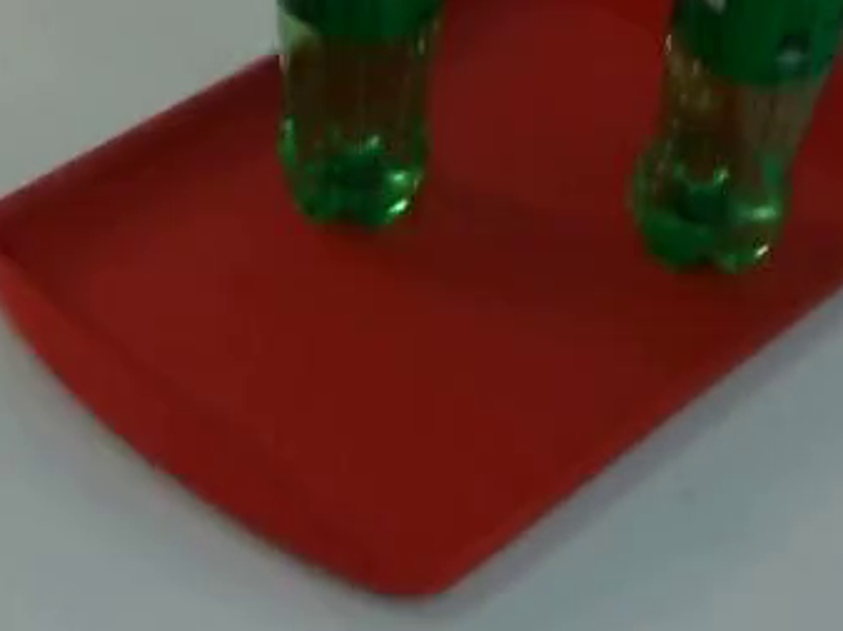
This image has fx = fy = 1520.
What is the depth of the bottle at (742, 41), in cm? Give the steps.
True size ~ 5.6 cm
Endpoints: (672, 26), (832, 62)
Size in pixels = sqrt((832 - 672)**2 + (62 - 26)**2) = 164 px
Depth = focal length * true size / size in pixels = 1520 * 5.6 / 164 = 51.9 cm
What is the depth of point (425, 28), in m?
0.56
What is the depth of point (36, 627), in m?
0.50
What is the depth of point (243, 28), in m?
0.72
